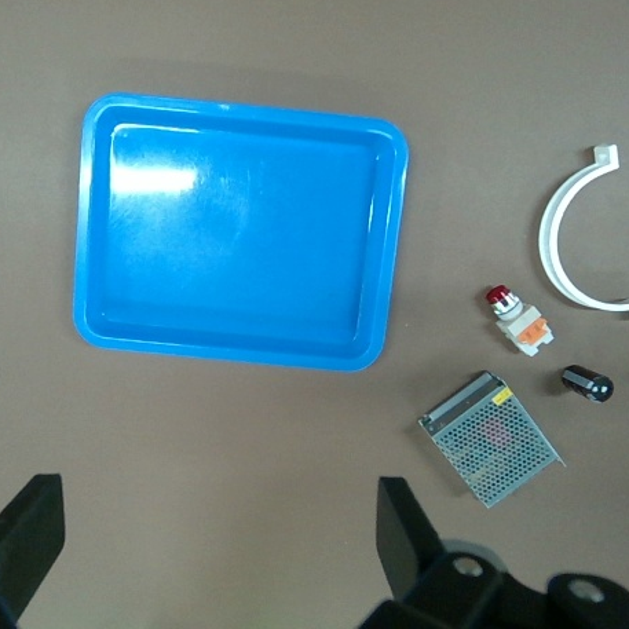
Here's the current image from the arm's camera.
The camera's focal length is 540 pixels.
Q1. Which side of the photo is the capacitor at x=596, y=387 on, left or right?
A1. Right.

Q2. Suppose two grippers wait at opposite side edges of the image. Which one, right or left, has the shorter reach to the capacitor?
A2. Right.

